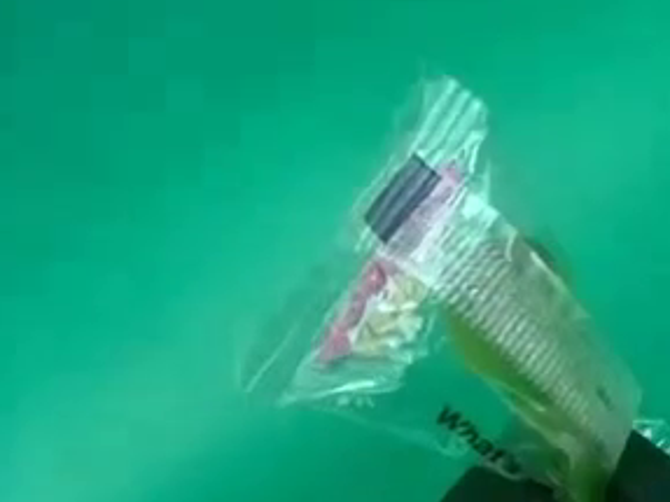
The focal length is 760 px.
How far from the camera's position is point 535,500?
7.2 cm

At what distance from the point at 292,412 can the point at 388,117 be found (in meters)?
0.064

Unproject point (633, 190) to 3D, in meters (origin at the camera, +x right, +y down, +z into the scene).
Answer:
(0.064, -0.013, 0.156)

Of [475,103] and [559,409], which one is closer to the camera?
[559,409]

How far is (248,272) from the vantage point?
0.161 meters

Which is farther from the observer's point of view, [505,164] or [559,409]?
[505,164]

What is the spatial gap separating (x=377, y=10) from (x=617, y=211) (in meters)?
0.067

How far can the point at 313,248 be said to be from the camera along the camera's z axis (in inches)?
6.32

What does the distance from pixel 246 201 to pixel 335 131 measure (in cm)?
2.4

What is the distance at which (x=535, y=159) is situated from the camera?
0.522 feet

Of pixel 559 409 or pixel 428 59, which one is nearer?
pixel 559 409

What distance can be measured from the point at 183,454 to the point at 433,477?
0.165 feet

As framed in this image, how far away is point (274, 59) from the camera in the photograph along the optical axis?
6.61 inches

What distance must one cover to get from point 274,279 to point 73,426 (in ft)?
0.161

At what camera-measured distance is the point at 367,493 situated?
0.151 m

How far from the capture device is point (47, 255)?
0.543 feet

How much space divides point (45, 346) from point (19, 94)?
0.172 feet

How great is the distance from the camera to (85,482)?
157mm

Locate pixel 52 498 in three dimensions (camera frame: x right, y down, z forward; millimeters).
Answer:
(-55, 49, 157)

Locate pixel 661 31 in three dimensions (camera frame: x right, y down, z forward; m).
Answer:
(0.072, -0.049, 0.161)

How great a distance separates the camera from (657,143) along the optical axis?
157 millimetres
